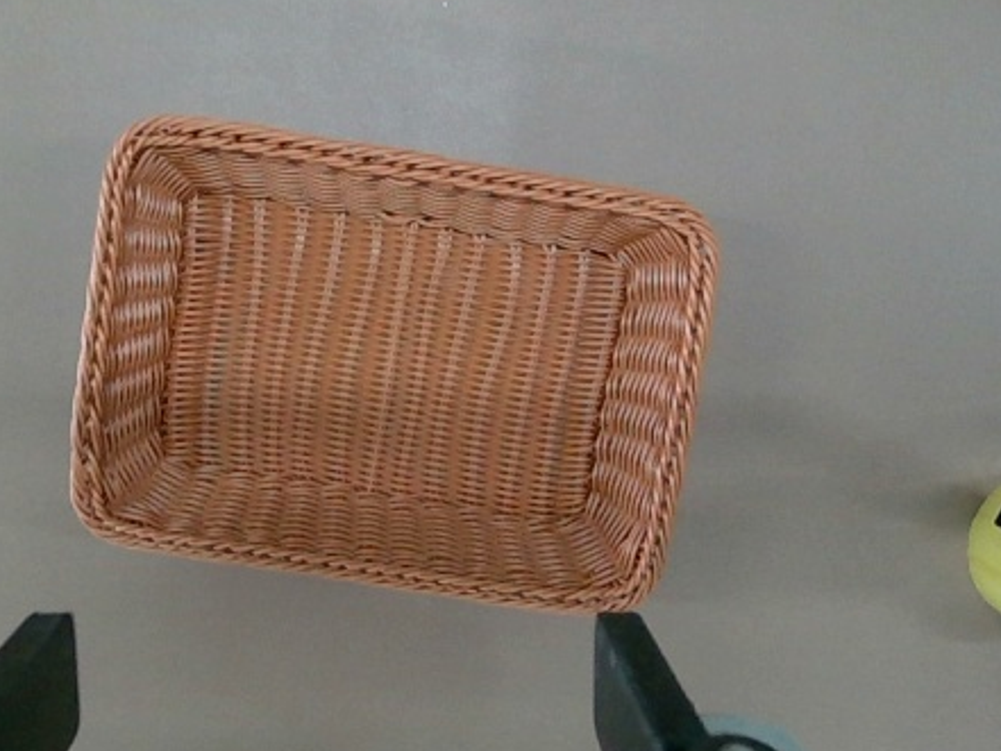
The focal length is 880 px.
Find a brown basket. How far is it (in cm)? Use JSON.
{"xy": [373, 364], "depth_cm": 56.2}
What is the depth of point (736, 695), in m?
0.591
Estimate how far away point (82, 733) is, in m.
0.587
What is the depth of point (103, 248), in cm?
47.5
